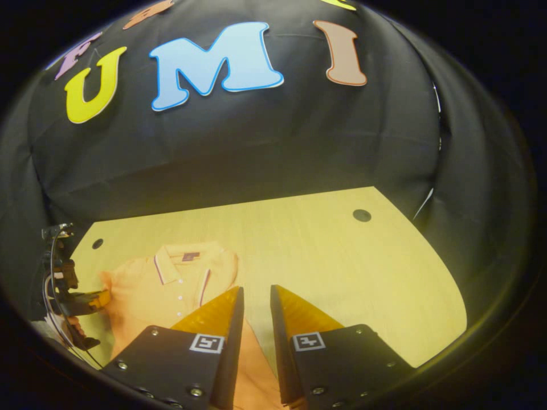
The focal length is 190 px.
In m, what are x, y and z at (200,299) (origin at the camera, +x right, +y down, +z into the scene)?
(-0.131, 0.201, 0.278)

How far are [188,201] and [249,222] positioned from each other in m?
0.236

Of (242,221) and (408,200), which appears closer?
(242,221)

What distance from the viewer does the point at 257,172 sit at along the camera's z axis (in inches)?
21.18

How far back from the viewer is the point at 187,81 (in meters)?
0.353

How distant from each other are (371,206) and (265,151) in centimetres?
37.4

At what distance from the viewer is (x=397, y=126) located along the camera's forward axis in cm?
47.4

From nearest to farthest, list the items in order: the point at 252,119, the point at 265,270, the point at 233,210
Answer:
the point at 265,270 < the point at 252,119 < the point at 233,210

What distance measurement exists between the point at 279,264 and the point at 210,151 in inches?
15.23

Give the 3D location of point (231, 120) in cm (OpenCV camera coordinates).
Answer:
(-10.9, -26.1, 43.7)

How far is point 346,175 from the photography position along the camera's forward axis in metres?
0.578

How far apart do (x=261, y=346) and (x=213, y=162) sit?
0.516 m

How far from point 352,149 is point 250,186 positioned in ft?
1.172

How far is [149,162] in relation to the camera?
1.517 feet

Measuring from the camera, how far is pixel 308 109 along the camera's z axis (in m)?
0.442

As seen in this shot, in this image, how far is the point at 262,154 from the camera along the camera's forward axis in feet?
1.664

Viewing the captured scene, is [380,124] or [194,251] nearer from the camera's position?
[194,251]

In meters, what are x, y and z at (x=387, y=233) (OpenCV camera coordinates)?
(0.299, 0.080, 0.407)

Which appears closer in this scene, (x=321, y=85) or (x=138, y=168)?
(x=321, y=85)

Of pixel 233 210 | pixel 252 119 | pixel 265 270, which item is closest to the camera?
pixel 265 270

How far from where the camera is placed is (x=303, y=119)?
459 millimetres

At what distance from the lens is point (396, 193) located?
614 millimetres

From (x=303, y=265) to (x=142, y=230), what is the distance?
50.1 cm
